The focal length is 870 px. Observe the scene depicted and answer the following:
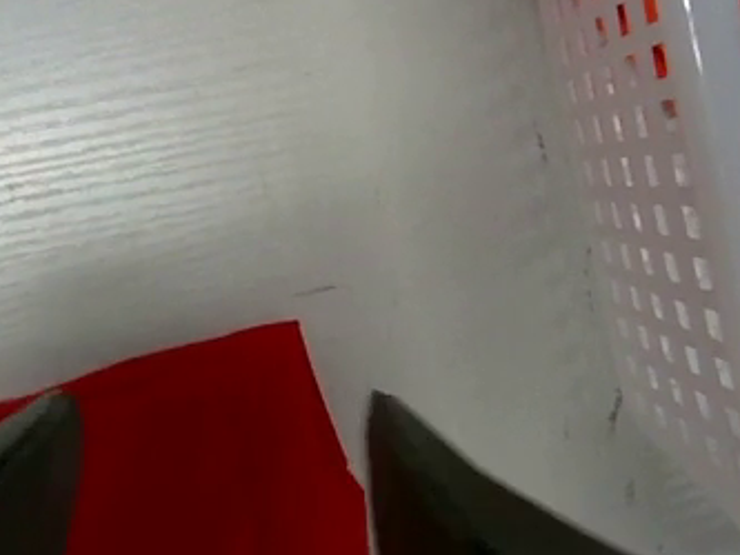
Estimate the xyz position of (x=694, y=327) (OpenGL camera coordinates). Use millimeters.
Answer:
(66, -11, -189)

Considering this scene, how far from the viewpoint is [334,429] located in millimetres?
234

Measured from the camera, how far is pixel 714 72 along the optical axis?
0.146m

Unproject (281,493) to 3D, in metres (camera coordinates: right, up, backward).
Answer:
(-0.024, -0.058, -0.230)

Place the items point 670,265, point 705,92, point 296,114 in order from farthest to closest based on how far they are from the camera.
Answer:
point 296,114 > point 670,265 > point 705,92

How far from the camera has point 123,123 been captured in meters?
0.213

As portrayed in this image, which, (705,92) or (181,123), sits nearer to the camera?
(705,92)

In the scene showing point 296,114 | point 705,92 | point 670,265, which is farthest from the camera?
point 296,114

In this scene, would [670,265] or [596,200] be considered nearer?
[670,265]

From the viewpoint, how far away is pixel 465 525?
0.297 ft

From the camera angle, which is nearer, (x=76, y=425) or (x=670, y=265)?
(x=76, y=425)

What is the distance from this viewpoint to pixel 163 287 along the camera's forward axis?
0.715 feet

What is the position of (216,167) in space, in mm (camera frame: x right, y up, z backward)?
(-39, 28, -221)

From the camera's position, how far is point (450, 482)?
10.4 cm

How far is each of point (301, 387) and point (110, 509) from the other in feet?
0.193

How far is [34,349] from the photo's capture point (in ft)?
0.680

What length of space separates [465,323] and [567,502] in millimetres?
63

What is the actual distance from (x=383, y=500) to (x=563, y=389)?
132 mm

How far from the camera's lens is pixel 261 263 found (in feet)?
0.742

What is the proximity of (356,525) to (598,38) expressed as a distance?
13.7cm

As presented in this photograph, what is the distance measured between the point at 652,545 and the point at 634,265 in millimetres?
101

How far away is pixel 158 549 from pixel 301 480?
42 mm

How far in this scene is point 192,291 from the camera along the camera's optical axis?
0.220 meters
